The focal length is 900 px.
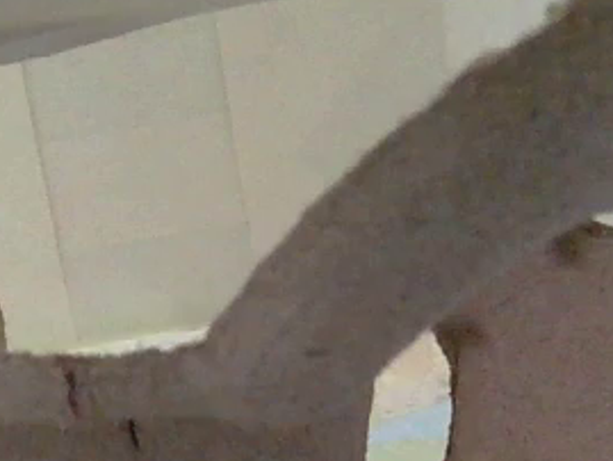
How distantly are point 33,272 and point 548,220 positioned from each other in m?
0.237

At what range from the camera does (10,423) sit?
61 millimetres

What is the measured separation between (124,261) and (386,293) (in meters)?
0.227

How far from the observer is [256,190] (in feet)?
0.930

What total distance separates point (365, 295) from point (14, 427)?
2.7 cm

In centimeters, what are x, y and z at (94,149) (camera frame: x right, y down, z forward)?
(-6.7, -2.6, 27.9)

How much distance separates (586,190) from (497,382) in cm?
4.1

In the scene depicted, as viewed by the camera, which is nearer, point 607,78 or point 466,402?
point 607,78

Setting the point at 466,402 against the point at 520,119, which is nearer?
the point at 520,119

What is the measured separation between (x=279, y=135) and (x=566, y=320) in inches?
7.54

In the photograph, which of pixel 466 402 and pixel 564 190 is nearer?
pixel 564 190

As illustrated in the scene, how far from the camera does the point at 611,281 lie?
0.100m

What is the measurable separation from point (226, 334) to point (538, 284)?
0.153 feet

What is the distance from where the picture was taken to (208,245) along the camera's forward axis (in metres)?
0.281

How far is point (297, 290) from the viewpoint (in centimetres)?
6.1

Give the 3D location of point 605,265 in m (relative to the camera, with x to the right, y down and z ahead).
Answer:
(0.030, 0.004, 0.099)

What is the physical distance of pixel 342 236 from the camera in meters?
0.061

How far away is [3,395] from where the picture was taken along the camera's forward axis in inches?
2.36

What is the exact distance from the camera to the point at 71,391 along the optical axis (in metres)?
0.061

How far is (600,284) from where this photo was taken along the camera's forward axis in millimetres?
100

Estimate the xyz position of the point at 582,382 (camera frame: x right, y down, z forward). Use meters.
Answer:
(0.029, 0.016, 0.102)
